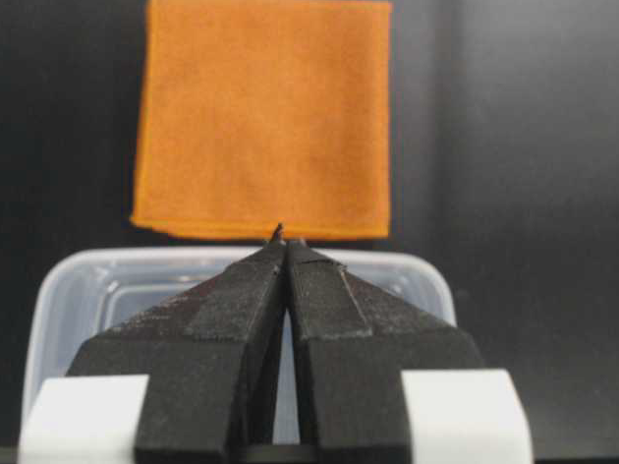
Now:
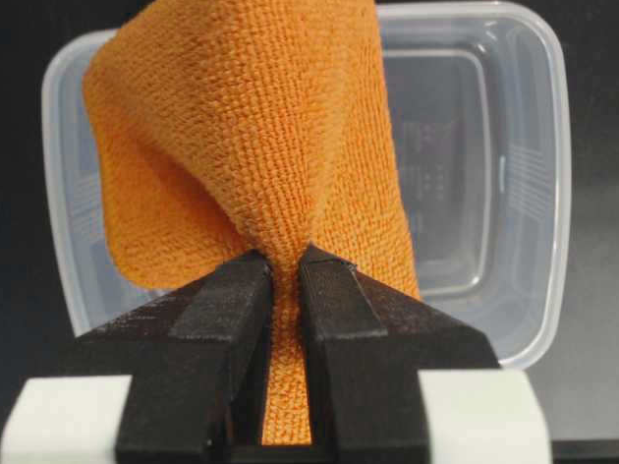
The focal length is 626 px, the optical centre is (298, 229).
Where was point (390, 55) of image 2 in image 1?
hidden
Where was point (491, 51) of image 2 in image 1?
[407, 292]
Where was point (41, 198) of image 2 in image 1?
[13, 387]
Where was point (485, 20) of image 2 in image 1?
[399, 267]
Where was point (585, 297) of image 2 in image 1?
out of view
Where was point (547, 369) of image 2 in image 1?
out of view
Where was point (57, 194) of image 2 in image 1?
[33, 379]
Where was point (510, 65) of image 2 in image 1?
[421, 304]
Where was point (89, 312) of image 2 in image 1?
out of view
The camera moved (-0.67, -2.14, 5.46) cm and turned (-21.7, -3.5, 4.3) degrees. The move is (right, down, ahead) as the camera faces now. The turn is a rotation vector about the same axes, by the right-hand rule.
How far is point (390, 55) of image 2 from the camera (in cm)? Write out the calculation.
Match in image 1: hidden, so can't triangulate
Estimated depth: about 29.5 cm
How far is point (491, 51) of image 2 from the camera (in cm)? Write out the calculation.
Match in image 1: (407, 292)
Lens distortion: small
Without the rotation = (407, 292) rotated by (21.7, 3.5, -4.3) degrees = (448, 39)
Shift in x = 448 - 491 = -43 px
Pixels from centre = 448 - 298 = 150 px
Depth = (focal length * move right - pixels from centre * move ahead) / shift = (626 * (-0.67) - 150 * 5.46) / (-43) = (-419.42 - 819) / (-43) = -1238.42 / (-43) = 28.8 cm
